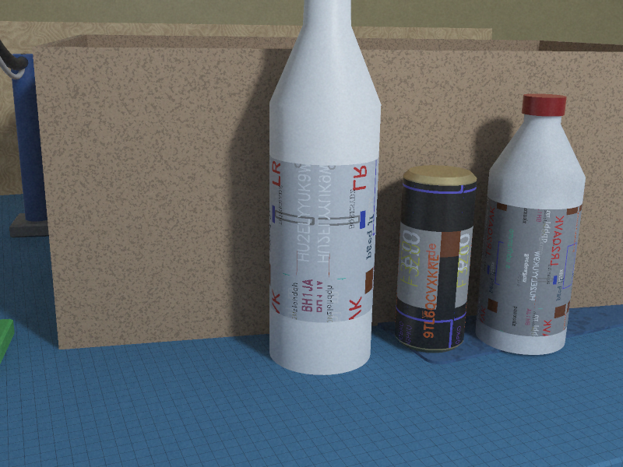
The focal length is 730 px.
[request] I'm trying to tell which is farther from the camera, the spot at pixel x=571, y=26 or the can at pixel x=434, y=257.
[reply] spot at pixel x=571, y=26
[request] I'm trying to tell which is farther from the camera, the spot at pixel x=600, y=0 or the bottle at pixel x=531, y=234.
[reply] spot at pixel x=600, y=0
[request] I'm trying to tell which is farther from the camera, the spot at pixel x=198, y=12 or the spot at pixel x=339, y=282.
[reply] spot at pixel x=198, y=12
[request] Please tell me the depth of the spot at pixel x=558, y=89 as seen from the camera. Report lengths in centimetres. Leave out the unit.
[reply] 57.3
